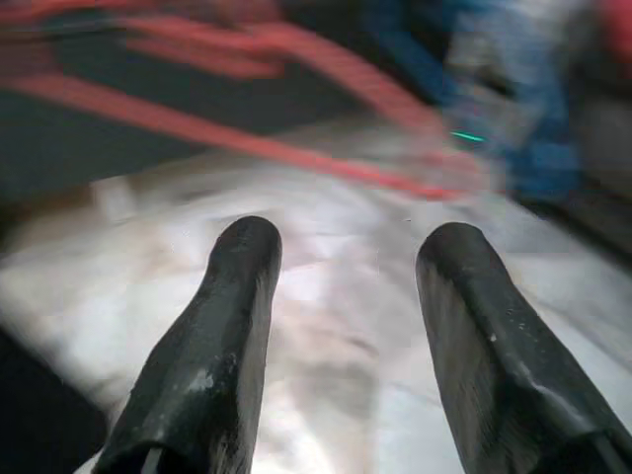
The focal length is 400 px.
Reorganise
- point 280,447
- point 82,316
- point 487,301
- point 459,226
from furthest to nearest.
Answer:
point 82,316
point 280,447
point 459,226
point 487,301

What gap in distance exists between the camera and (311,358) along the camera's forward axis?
2.691ft

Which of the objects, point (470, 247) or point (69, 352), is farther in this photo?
point (69, 352)

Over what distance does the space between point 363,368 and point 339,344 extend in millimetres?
72

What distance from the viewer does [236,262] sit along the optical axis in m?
0.08

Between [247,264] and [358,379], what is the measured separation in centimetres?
77.8

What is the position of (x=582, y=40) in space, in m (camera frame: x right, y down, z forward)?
(0.568, -0.437, 0.859)

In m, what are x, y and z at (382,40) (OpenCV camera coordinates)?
(0.154, -0.500, 0.982)

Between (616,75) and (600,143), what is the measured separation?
14.1 cm

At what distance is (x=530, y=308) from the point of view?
69mm

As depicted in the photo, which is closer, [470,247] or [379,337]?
[470,247]

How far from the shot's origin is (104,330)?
2.717ft

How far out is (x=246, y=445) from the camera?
0.214ft

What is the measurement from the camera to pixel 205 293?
0.229ft

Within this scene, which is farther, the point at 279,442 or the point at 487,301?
the point at 279,442

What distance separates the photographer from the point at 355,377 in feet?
2.63

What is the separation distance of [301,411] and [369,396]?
0.450 feet

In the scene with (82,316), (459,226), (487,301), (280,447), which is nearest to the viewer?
(487,301)

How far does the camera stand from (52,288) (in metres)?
0.89

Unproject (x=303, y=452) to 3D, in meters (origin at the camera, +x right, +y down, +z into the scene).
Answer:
(-0.032, 0.379, 0.705)

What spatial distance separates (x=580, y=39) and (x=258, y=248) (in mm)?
1064

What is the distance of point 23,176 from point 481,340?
1.02 meters

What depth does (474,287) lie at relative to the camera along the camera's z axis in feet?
0.24
